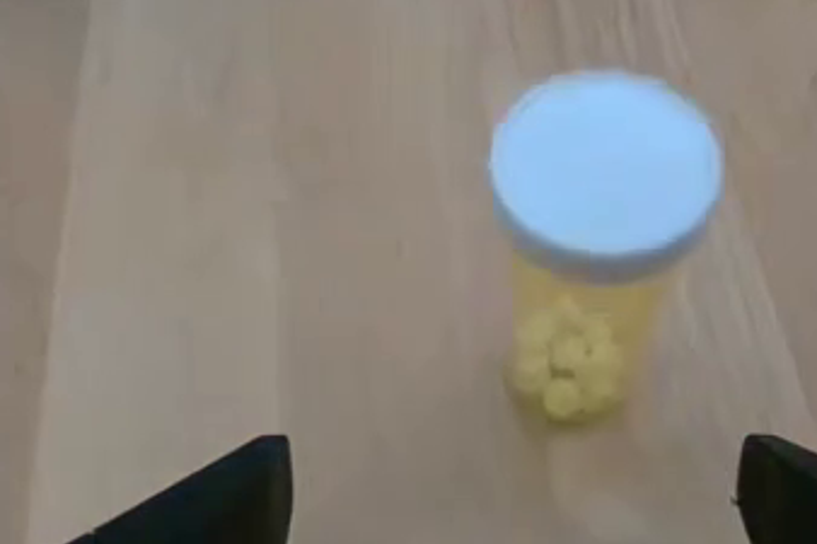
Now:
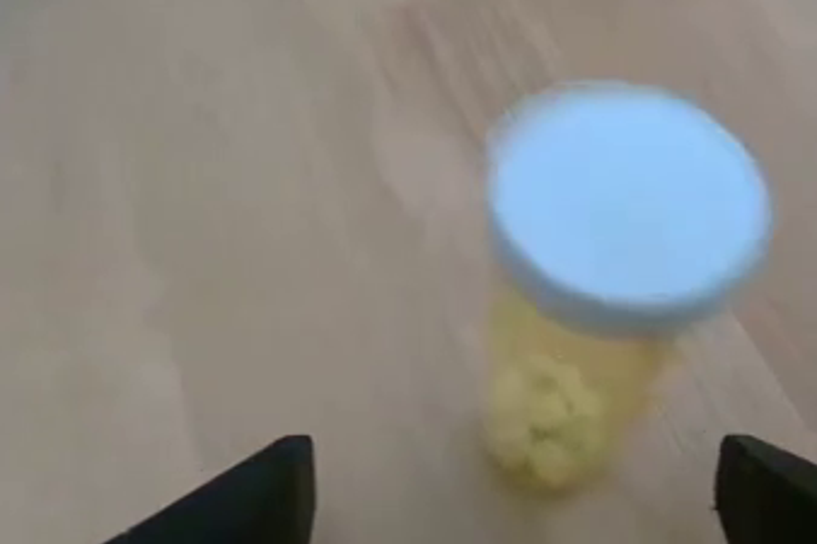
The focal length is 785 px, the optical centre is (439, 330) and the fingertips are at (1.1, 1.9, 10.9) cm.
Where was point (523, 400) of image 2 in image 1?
[548, 340]
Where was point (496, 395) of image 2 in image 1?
[524, 333]
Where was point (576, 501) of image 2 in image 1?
[582, 433]
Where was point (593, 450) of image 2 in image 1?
[603, 391]
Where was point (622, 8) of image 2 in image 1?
out of view
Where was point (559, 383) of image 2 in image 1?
[583, 330]
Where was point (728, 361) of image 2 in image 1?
[753, 335]
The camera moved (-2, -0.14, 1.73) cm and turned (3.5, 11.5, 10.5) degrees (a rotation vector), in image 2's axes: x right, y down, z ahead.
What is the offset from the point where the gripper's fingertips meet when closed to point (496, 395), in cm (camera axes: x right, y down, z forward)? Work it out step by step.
Same point in image 1: (524, 333)
Lens distortion: small
Without the rotation = (524, 333) rotated by (-3.5, -11.5, -10.5) degrees = (370, 380)
Parallax in x = 370 - 496 = -126 px
Pixels from centre = 370 - 439 = -69 px
Depth = (focal length * move right - pixels from centre * move ahead) / parallax = (785 * (-2) - (-69) * 1.73) / (-126) = (-1570 - (-119.37)) / (-126) = -1450.63 / (-126) = 11.5 cm
Right of the camera = (x - centre x) * depth / focal length = (496 - 439) * 11.5 / 785 = 0.8 cm
Down from the camera = (y - centre y) * depth / focal length = (395 - 330) * 11.5 / 785 = 1.0 cm
Offset = (right, down, depth) - fingertips = (0.8, 1.0, 11.5) - (1.1, 1.9, 10.9) = (-0.3, -0.9, 0.6) cm
Between the fingers? maybe
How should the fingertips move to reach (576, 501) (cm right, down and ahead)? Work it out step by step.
Same point in image 1: (582, 433)
Lens distortion: small
Without the rotation = (582, 433) rotated by (-3.5, -11.5, -10.5) degrees = (445, 466)
Parallax in x = 445 - 576 = -131 px
Pixels from centre = 445 - 439 = 6 px
Depth = (focal length * move right - pixels from centre * move ahead) / parallax = (785 * (-2) - 6 * 1.73) / (-131) = (-1570 - 10.38) / (-131) = -1580.38 / (-131) = 12.1 cm
Right of the camera = (x - centre x) * depth / focal length = (576 - 439) * 12.1 / 785 = 2.1 cm
Down from the camera = (y - centre y) * depth / focal length = (501 - 330) * 12.1 / 785 = 2.6 cm
Offset = (right, down, depth) - fingertips = (2.1, 2.6, 12.1) - (1.1, 1.9, 10.9) = (1.0, 0.7, 1.2) cm
Between the fingers? maybe
